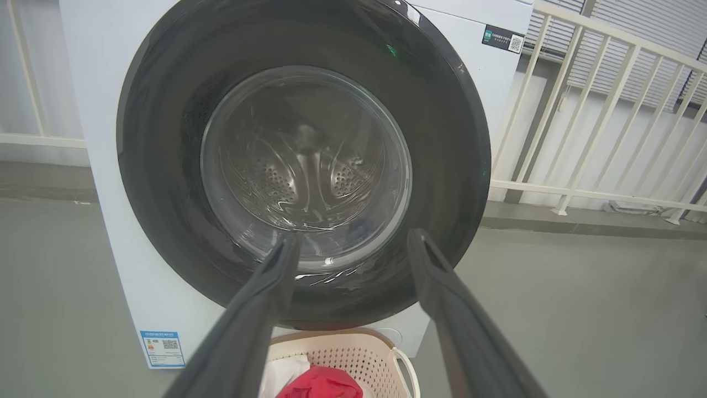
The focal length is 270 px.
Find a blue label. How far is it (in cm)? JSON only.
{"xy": [163, 349], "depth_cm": 54.5}
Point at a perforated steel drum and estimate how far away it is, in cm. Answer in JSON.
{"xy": [309, 177], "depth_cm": 48.1}
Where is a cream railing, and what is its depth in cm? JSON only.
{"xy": [609, 105], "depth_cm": 144.8}
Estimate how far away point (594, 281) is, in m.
1.199
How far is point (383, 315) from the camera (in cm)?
49.4
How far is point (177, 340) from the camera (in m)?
0.540
